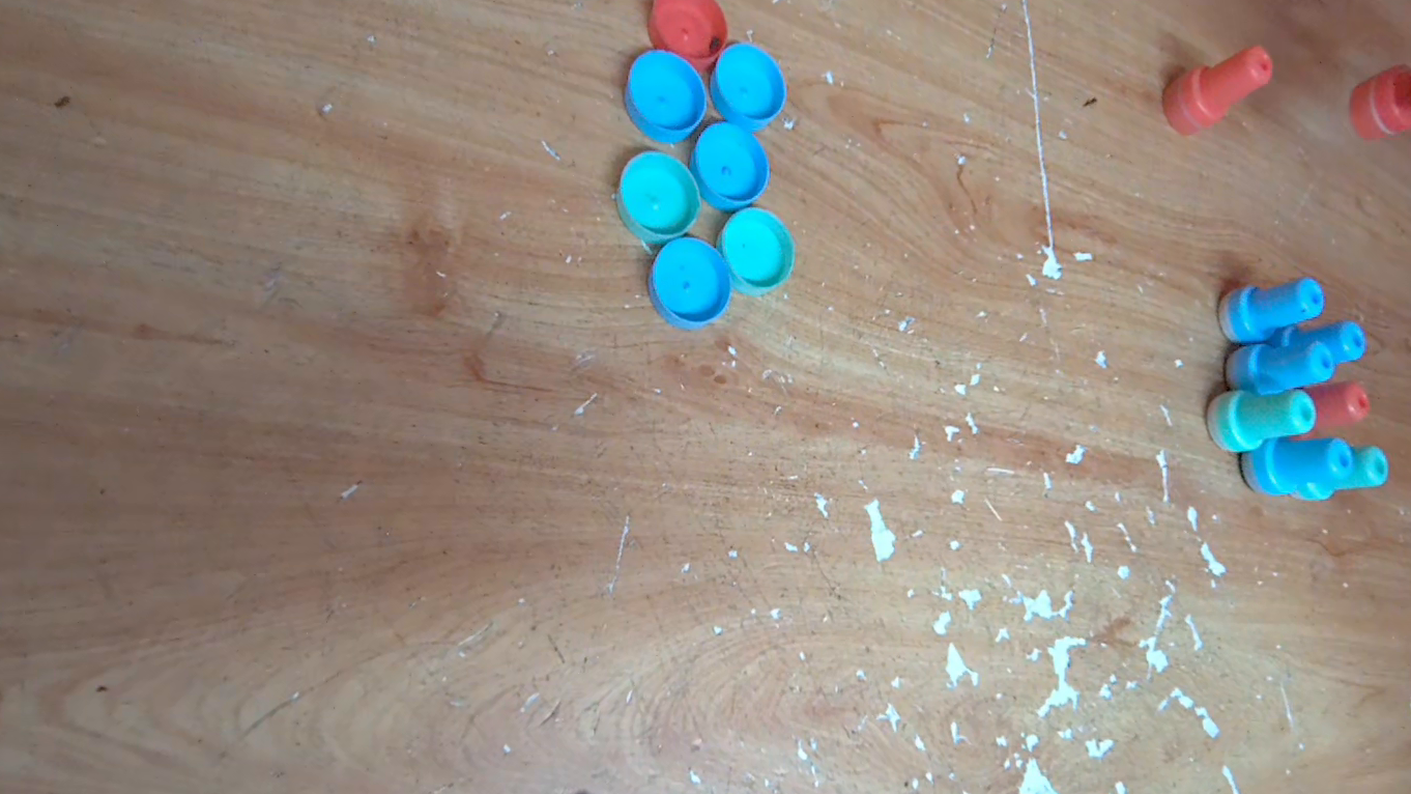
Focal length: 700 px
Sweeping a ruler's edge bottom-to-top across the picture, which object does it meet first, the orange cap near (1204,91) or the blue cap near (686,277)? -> The blue cap.
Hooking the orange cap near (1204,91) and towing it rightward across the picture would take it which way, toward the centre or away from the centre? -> Away from the centre.
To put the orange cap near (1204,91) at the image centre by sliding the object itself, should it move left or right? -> Left.
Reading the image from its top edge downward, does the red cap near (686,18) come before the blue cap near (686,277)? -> Yes.
